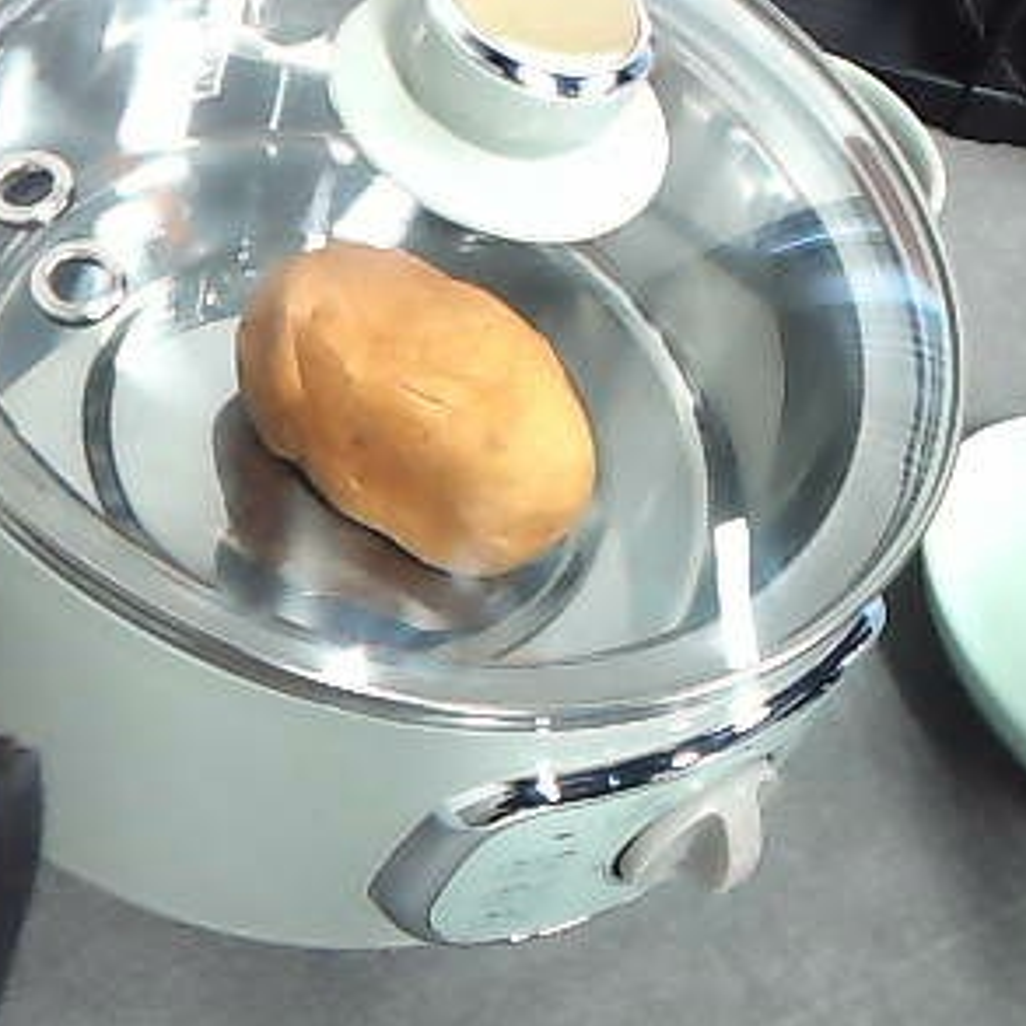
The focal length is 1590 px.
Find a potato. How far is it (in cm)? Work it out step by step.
Position in the image: (397, 379)
Endpoints: (248, 303), (588, 506)
Apparent size = sqrt((588 - 248)^2 + (506 - 303)^2) = 396 px
Real size ≈ 9.3 cm
Distance = focal length * real size / apparent size = 1590 * 9.3 / 396 = 37.3 cm
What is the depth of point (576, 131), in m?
0.305
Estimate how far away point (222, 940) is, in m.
0.372
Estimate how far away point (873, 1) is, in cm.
68.5
